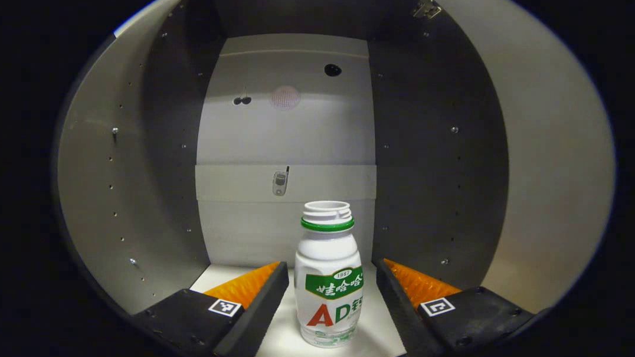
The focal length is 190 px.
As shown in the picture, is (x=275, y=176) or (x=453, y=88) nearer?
(x=453, y=88)

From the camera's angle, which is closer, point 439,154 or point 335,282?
point 335,282

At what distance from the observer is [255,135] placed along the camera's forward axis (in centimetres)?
35.2

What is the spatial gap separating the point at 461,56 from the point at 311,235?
254 mm

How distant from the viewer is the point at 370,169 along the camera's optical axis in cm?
38.1

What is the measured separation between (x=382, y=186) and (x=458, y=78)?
10.38 inches

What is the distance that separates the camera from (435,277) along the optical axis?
178 mm

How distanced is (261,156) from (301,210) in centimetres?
14.4

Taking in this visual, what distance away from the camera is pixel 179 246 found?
23.9 cm

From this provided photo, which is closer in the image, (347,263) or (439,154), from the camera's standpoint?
(347,263)

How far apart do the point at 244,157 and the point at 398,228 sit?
1.050ft

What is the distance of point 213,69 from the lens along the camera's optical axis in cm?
32.5

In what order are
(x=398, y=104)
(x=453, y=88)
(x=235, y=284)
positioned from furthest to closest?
(x=398, y=104), (x=453, y=88), (x=235, y=284)

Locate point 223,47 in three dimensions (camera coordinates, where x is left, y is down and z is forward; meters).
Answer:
(0.252, -0.376, 0.325)

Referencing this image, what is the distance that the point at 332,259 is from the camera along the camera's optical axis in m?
0.12

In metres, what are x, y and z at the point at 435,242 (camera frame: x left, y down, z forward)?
(-0.147, 0.093, 0.192)

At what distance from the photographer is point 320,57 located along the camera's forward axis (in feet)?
1.18

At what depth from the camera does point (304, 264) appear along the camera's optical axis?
0.12m

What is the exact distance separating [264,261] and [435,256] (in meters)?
0.33

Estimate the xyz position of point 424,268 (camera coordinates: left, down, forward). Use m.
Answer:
(-0.146, 0.144, 0.205)

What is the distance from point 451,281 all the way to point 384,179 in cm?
24.3

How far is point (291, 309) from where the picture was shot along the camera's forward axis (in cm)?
22.8

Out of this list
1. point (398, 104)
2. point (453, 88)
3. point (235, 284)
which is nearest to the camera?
point (235, 284)
